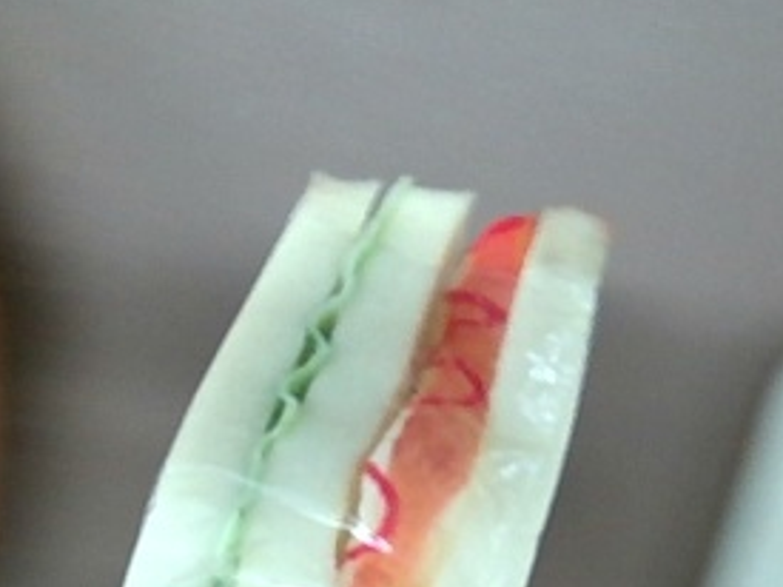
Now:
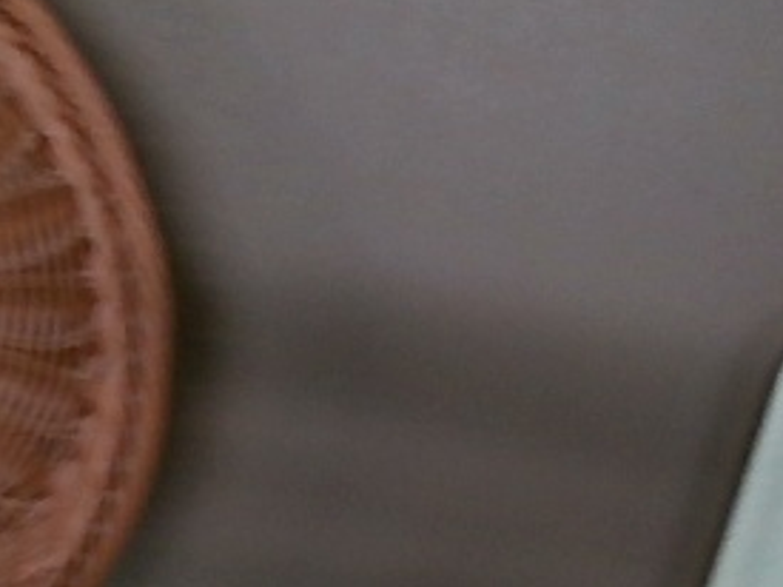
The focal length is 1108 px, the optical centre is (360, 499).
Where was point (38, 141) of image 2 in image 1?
out of view
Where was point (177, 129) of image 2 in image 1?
out of view
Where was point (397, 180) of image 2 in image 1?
[280, 151]
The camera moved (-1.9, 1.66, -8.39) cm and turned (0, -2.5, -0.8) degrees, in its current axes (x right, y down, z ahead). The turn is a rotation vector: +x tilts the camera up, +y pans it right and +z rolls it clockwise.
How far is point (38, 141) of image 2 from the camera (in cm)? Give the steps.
Same point in image 1: out of view, so can't triangulate
Estimated depth ≈ 36.1 cm
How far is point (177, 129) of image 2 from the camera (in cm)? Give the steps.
Same point in image 1: out of view, so can't triangulate
Estimated depth ≈ 37.0 cm
